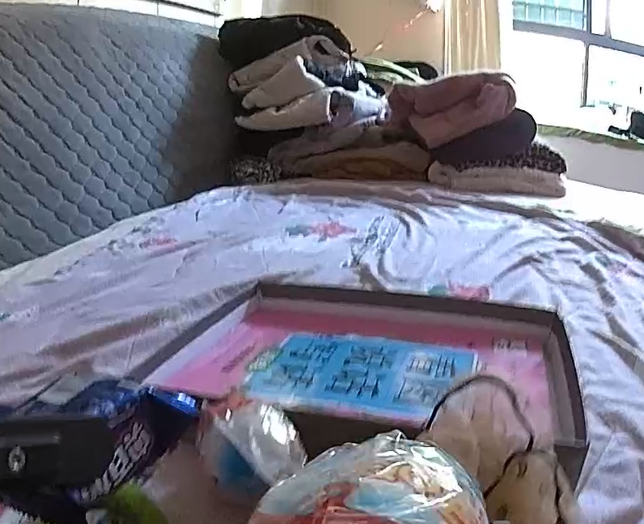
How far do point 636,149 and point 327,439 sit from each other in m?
2.991

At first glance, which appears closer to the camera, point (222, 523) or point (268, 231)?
point (222, 523)

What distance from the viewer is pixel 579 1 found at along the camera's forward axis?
2912 mm

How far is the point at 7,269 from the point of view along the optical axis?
0.792 metres

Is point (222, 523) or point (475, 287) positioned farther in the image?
point (475, 287)

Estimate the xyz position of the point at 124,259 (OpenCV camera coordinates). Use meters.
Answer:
(-0.300, -0.018, 0.721)

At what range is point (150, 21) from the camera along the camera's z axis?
4.218 feet

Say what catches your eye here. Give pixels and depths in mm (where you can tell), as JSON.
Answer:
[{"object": "box", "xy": [570, 389]}, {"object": "blue packet", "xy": [137, 432], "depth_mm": 145}, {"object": "small clear packet", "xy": [250, 446]}]

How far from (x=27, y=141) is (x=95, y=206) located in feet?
0.781

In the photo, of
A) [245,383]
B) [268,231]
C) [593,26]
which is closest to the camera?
[245,383]

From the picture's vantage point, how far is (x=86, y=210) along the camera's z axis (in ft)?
3.316

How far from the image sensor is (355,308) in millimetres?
489

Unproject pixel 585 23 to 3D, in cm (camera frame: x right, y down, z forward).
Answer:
(174.7, -186.7, 293.8)

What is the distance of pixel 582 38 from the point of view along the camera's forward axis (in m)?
2.963

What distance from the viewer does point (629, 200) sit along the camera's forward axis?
1342 millimetres

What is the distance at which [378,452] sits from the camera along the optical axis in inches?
4.02

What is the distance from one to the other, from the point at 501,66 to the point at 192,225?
2.246 metres

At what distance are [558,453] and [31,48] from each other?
1139 millimetres
